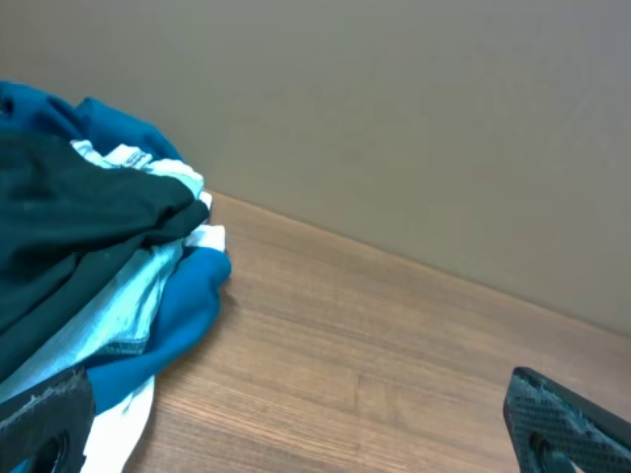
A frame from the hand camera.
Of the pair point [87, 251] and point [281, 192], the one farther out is point [281, 192].
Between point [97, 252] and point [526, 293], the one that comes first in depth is point [97, 252].
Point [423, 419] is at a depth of 36.9cm.
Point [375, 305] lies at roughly 50.6cm from the camera.
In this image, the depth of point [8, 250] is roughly 28.0cm.
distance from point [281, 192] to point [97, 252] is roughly 33.8cm
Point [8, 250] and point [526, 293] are 66.7cm apart.
